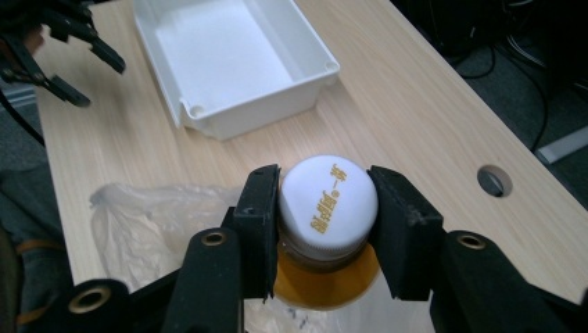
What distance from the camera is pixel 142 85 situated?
0.44 m

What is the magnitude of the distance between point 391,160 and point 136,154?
341 mm

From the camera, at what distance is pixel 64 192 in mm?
363

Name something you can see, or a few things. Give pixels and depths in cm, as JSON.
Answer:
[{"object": "white cap", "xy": [327, 199], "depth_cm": 8.5}]

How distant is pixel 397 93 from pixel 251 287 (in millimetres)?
455

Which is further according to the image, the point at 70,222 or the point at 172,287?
the point at 70,222

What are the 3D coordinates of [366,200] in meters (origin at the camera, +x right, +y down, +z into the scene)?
(0.021, 0.010, 0.086)

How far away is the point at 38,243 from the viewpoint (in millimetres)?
405

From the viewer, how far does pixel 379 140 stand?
1.405ft

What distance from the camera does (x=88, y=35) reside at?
33.8cm

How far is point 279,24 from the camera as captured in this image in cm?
48.1

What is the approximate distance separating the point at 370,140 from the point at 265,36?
0.25 metres

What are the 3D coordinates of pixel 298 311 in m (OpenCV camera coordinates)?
(0.005, 0.154, 0.319)

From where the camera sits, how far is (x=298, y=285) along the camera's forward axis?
0.304 ft

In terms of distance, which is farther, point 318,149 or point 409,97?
point 409,97

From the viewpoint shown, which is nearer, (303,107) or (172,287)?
(172,287)

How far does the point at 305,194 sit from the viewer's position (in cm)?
8.6

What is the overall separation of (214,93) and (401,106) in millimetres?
282
